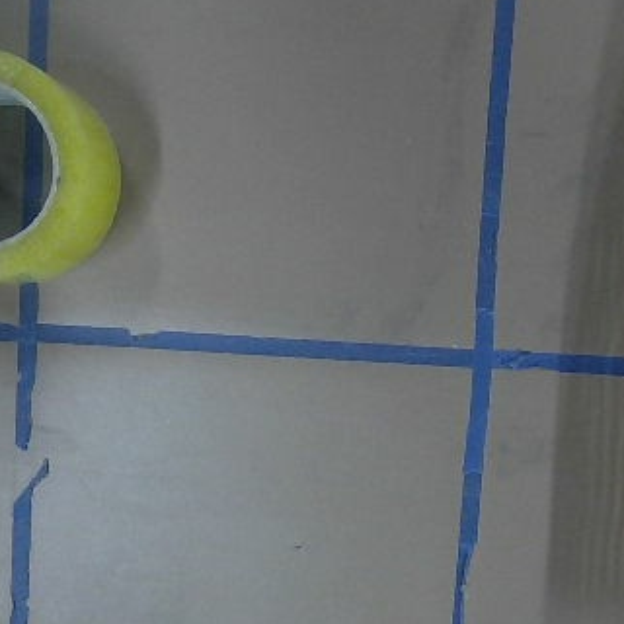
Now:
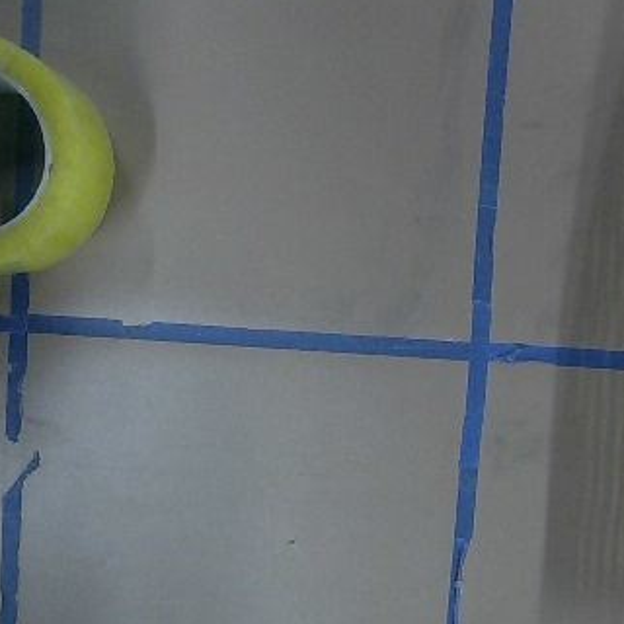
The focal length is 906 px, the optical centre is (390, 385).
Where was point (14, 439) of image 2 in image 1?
[24, 447]
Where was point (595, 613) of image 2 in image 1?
[599, 616]
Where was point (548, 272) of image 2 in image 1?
[551, 279]
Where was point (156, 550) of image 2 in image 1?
[165, 556]
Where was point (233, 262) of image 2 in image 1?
[238, 271]
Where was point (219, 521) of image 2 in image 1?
[226, 527]
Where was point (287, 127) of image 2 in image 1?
[292, 138]
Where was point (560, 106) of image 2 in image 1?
[562, 115]
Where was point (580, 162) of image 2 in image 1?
[581, 171]
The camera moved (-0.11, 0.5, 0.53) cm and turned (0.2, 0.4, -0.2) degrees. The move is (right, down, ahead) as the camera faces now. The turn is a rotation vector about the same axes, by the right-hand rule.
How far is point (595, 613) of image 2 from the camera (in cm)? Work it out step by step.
In image 1: (599, 616)
Lens distortion: small
Without the rotation = (599, 616) rotated by (-0.2, -0.4, 0.2) degrees = (592, 620)
Disparity in y = 620 - 613 = 7 px, too small to triangulate
Depth ~ 48.8 cm
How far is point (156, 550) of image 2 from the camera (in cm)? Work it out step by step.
In image 1: (165, 556)
Lens distortion: small
Without the rotation = (165, 556) rotated by (-0.2, -0.4, 0.2) degrees = (158, 559)
Disparity in y = 559 - 550 = 9 px, too small to triangulate
Depth ~ 48.6 cm
